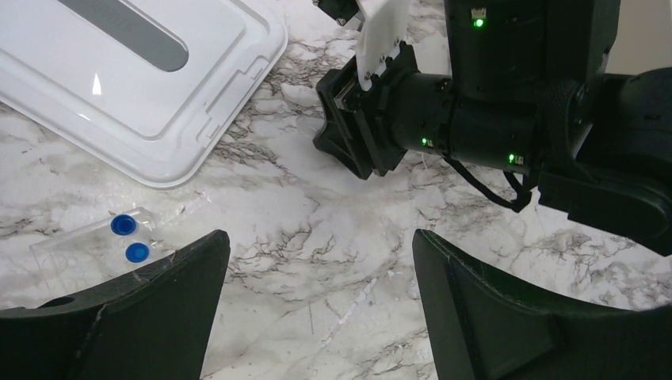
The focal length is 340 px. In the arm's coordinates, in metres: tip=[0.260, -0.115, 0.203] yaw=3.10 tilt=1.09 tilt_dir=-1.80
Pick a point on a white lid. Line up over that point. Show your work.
White lid: at (120, 66)
Spot straight below the gripper: (259, 249)
Error right in the image ≈ -0.128 m
Error up in the image ≈ 0.154 m
Image right, in the arm's axes = (cos(yaw), sin(yaw)) = (cos(3.10), sin(3.10)) = (-0.999, 0.042)
Image up, in the arm's axes = (-sin(yaw), cos(yaw)) = (-0.042, -0.999)
Move = error right * image right + error up * image up = -0.128 * (-0.999, 0.042) + 0.154 * (-0.042, -0.999) = (0.121, -0.159) m
New position = tip + move = (0.260, -0.115) + (0.121, -0.159) = (0.381, -0.274) m
Length of the move = sqrt(0.121^2 + (-0.159)^2) = 0.200 m
Lined up before the move (within 0.02 m)? 0.200 >= 0.02, so no
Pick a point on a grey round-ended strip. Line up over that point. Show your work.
Grey round-ended strip: at (127, 27)
Spot straight below the gripper: (259, 249)
Error right in the image ≈ -0.126 m
Error up in the image ≈ 0.191 m
Image right, in the arm's axes = (cos(yaw), sin(yaw)) = (cos(3.10), sin(3.10)) = (-0.999, 0.042)
Image up, in the arm's axes = (-sin(yaw), cos(yaw)) = (-0.042, -0.999)
Move = error right * image right + error up * image up = -0.126 * (-0.999, 0.042) + 0.191 * (-0.042, -0.999) = (0.118, -0.196) m
New position = tip + move = (0.260, -0.115) + (0.118, -0.196) = (0.378, -0.311) m
Length of the move = sqrt(0.118^2 + (-0.196)^2) = 0.229 m
Lined up before the move (within 0.02 m)? 0.229 >= 0.02, so no
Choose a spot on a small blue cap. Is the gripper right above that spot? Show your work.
Small blue cap: at (124, 225)
Spot straight below the gripper: (259, 249)
Error right in the image ≈ -0.098 m
Error up in the image ≈ 0.013 m
Image right, in the arm's axes = (cos(yaw), sin(yaw)) = (cos(3.10), sin(3.10)) = (-0.999, 0.042)
Image up, in the arm's axes = (-sin(yaw), cos(yaw)) = (-0.042, -0.999)
Move = error right * image right + error up * image up = -0.098 * (-0.999, 0.042) + 0.013 * (-0.042, -0.999) = (0.097, -0.017) m
New position = tip + move = (0.260, -0.115) + (0.097, -0.017) = (0.357, -0.132) m
Length of the move = sqrt(0.097^2 + (-0.017)^2) = 0.098 m
Lined up (within 0.02 m)? 0.098 >= 0.02, so no
